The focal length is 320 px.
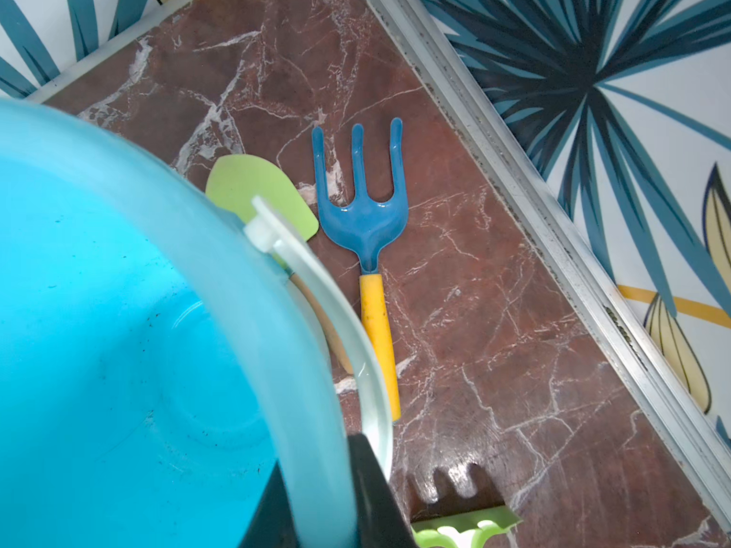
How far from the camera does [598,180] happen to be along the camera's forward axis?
11.17 inches

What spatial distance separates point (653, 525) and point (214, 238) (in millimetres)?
374

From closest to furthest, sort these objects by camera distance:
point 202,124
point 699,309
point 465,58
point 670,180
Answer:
1. point 670,180
2. point 202,124
3. point 699,309
4. point 465,58

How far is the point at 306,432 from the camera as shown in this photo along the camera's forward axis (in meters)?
0.063

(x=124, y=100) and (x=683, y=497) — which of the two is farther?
(x=683, y=497)

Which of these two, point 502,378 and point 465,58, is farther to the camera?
point 465,58

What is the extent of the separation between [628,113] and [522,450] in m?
0.235

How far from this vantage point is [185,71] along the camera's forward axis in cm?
25.9

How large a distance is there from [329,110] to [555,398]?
283 millimetres

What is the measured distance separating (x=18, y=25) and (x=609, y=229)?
0.514 meters

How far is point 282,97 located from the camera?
26.6cm

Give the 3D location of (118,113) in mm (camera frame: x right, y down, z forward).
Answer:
(-215, -131, 251)

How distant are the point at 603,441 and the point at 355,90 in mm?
327

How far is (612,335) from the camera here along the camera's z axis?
0.301 meters

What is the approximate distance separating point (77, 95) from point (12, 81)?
0.065 metres

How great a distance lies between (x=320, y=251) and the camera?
26.4 cm

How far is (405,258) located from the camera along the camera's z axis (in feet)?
0.886

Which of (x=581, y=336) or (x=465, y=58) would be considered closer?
(x=581, y=336)

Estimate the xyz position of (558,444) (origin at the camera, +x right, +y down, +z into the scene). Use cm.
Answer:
(14.6, 12.3, 27.4)

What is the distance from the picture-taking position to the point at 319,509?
62 mm

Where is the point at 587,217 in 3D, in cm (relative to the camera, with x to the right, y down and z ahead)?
(19.7, -4.8, 31.9)

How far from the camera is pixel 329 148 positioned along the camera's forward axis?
10.55 inches

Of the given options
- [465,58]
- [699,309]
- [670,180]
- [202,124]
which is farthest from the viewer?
[465,58]
